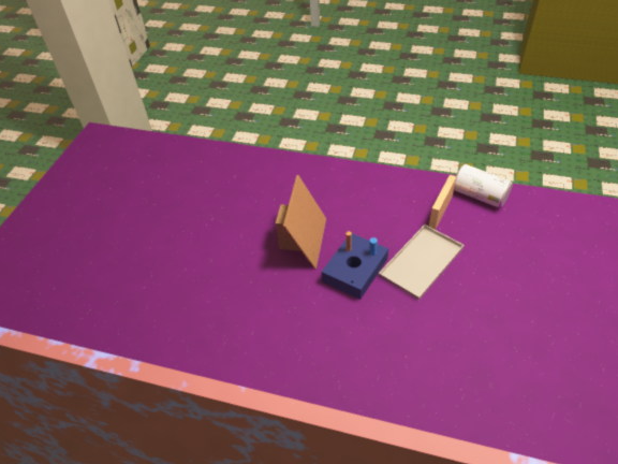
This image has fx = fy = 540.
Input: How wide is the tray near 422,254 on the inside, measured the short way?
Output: 9.9 centimetres
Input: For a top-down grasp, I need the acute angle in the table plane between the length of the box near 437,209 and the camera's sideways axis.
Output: 62 degrees
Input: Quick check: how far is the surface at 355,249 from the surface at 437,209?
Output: 20.5 centimetres
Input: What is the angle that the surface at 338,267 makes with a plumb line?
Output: 90 degrees
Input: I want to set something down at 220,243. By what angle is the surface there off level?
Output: 0 degrees
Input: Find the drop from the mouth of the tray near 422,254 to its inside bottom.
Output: 1.1 centimetres
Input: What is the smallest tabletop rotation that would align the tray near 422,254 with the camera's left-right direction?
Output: 50 degrees
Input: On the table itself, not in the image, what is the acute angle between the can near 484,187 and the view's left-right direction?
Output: 35 degrees
